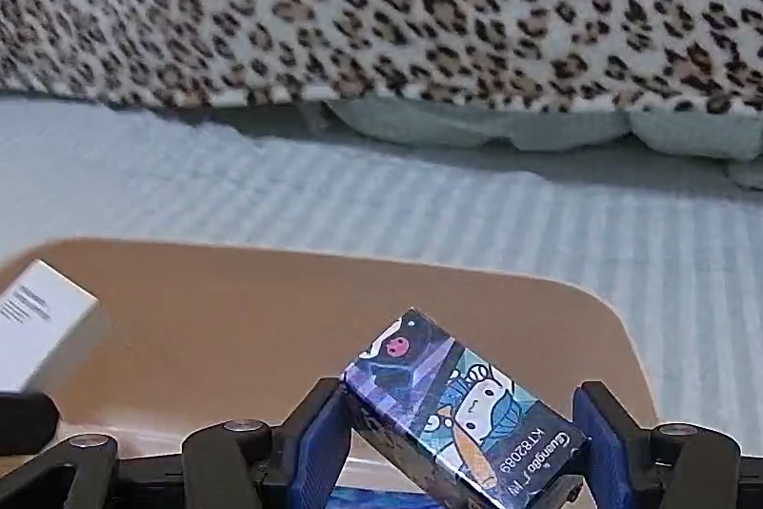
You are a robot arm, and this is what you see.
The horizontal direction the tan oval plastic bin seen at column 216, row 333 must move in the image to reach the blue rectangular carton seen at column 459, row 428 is right.
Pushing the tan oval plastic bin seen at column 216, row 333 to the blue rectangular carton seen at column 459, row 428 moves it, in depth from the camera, closer
